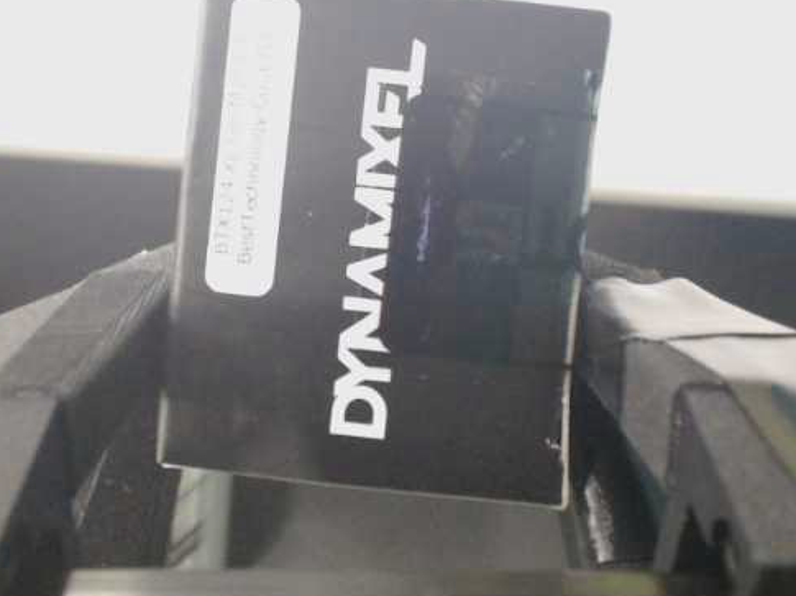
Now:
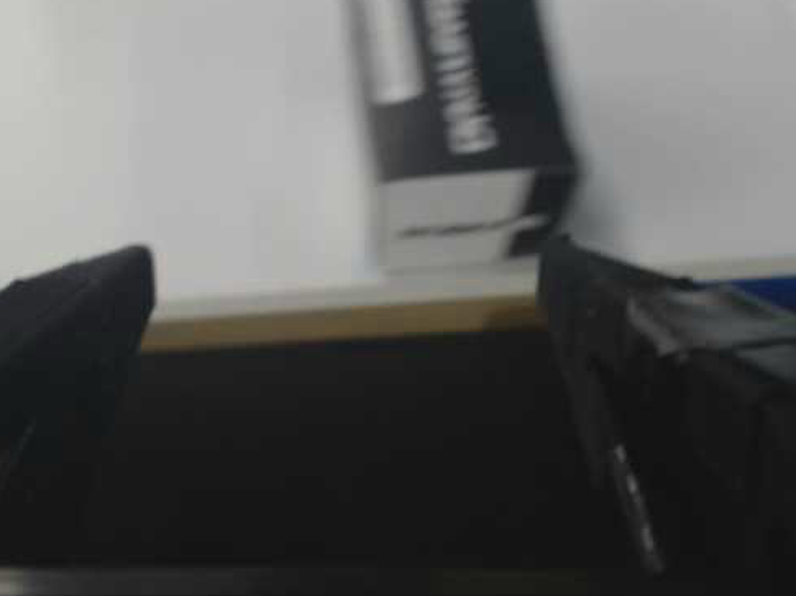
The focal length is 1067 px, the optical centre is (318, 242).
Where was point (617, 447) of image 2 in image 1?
on the gripper
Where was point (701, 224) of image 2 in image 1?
out of view
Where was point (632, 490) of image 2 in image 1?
on the gripper
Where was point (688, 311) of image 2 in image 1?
on the gripper
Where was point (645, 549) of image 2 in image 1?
on the gripper
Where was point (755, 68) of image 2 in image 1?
out of view
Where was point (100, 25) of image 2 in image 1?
out of view
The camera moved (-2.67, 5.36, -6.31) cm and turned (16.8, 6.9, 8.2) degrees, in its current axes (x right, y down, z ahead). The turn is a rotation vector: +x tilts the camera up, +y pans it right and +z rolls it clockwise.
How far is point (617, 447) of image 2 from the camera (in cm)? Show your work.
Same point in image 1: it moves with the camera, so can't triangulate
Estimated depth ≈ 13.4 cm
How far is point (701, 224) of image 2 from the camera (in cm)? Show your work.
Same point in image 1: out of view, so can't triangulate
Estimated depth ≈ 29.9 cm
